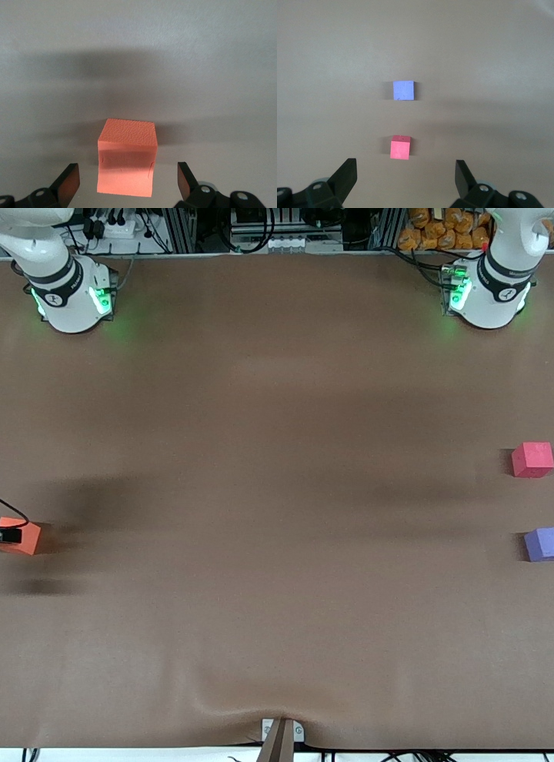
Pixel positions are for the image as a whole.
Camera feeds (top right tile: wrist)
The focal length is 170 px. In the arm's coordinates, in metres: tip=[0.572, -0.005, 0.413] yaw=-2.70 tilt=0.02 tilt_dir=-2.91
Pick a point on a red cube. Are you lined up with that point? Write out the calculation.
Red cube: pixel (400, 148)
Where the gripper would land: (411, 112)
Gap right in the image ≈ -0.037 m
Gap up in the image ≈ -0.106 m
Image right, in the arm's axes = (cos(yaw), sin(yaw)) = (cos(-2.70), sin(-2.70)) = (-0.904, -0.427)
Image up, in the arm's axes = (-sin(yaw), cos(yaw)) = (0.427, -0.904)
Move = gap right × image right + gap up × image up = -0.037 × (-0.904, -0.427) + (-0.106) × (0.427, -0.904) = (-0.012, 0.112) m
New position = tip + move = (0.572, -0.005) + (-0.012, 0.112) = (0.560, 0.107) m
Distance to move = √((-0.012)² + 0.112²) = 0.113 m
Lined up (within 0.02 m)? 0.113 ≥ 0.02, so no
